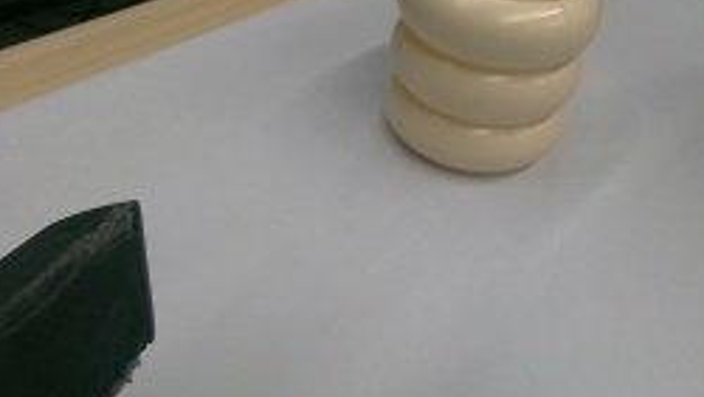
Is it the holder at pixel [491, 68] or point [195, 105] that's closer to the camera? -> Of the holder at pixel [491, 68] and point [195, 105], the camera is closer to the holder at pixel [491, 68].
